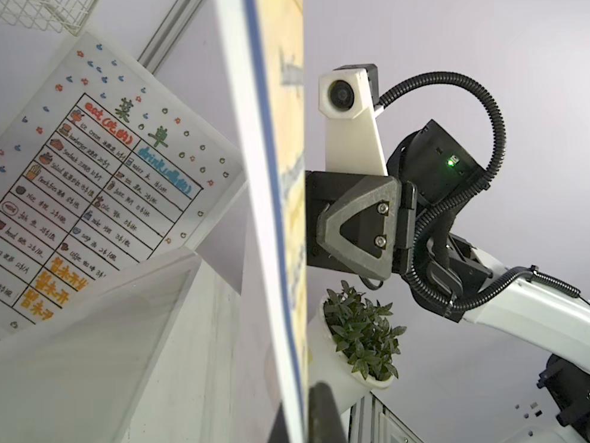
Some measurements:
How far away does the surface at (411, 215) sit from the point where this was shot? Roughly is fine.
It's roughly 29 centimetres from the lens.
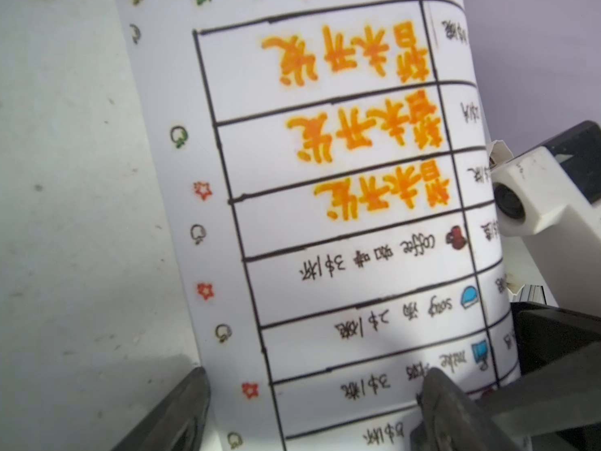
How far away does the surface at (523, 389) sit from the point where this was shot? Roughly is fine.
It's roughly 9 centimetres from the lens.
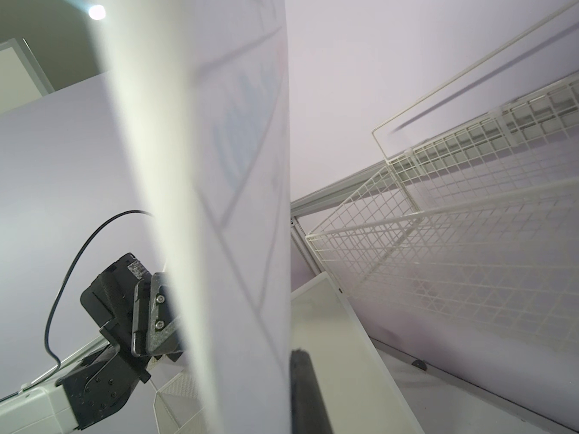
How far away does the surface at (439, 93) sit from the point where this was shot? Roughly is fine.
It's roughly 29 centimetres from the lens.
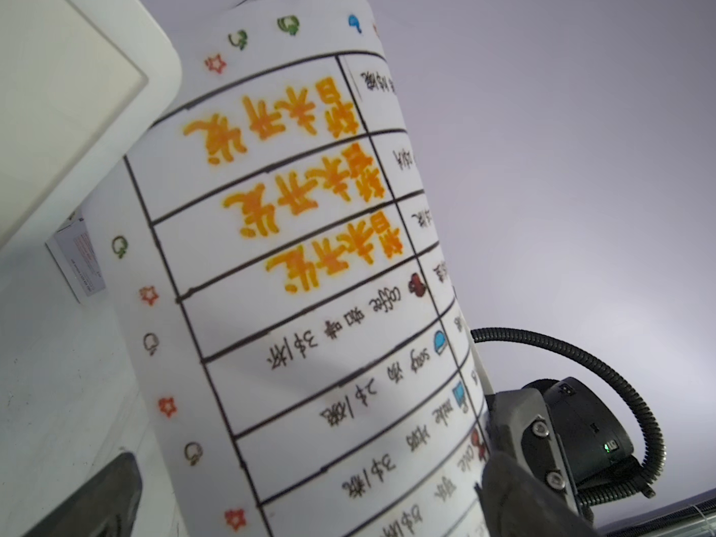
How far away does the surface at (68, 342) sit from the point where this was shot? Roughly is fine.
It's roughly 34 centimetres from the lens.
